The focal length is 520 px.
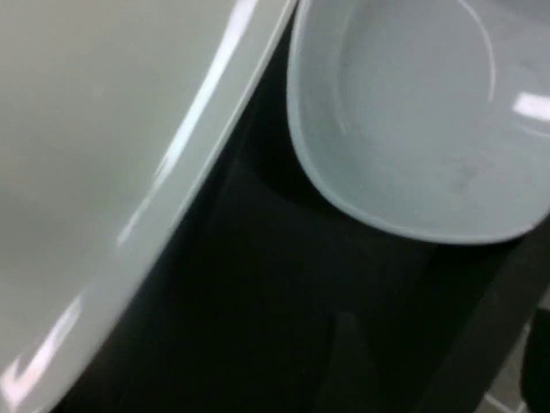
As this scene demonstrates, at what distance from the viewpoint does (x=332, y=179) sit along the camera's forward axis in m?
0.20

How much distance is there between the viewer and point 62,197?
19.7cm

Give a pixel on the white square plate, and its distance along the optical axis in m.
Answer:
(25, 172), 0.193 m

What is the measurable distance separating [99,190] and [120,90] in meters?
0.04

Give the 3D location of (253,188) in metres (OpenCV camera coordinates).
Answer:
(-0.009, -0.007, 0.215)

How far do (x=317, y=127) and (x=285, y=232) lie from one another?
0.155 feet

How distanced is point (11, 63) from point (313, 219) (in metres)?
0.13

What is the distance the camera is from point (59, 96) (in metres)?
0.19

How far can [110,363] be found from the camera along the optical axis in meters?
0.21

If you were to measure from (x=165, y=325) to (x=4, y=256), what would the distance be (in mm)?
67

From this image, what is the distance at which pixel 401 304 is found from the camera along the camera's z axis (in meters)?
0.24

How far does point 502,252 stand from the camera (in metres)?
0.22

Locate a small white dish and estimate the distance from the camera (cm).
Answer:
(431, 125), 23.3 cm

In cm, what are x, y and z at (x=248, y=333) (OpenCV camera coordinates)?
(-1.1, 5.5, 22.3)

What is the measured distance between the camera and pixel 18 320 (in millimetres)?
194

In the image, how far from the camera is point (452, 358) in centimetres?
21.7

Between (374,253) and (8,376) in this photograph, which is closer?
(8,376)
